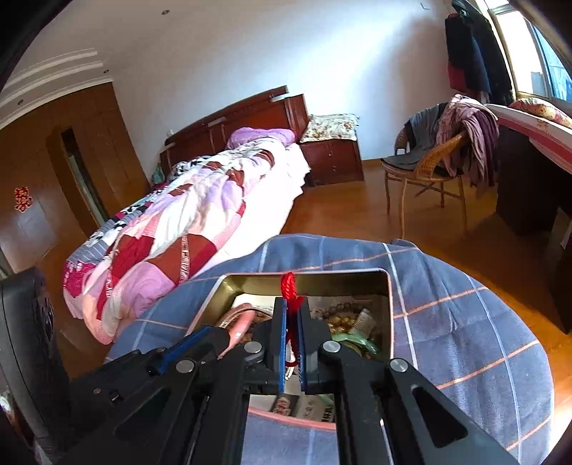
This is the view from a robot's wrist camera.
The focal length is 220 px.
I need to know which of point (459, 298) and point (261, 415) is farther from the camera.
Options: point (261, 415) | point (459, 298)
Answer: point (459, 298)
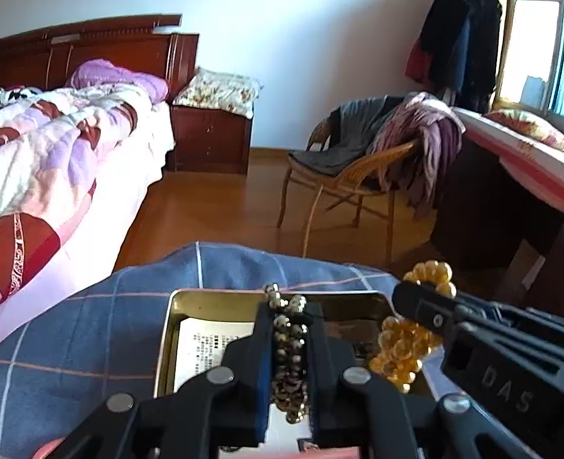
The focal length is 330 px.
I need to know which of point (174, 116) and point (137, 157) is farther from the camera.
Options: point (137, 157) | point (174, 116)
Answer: point (174, 116)
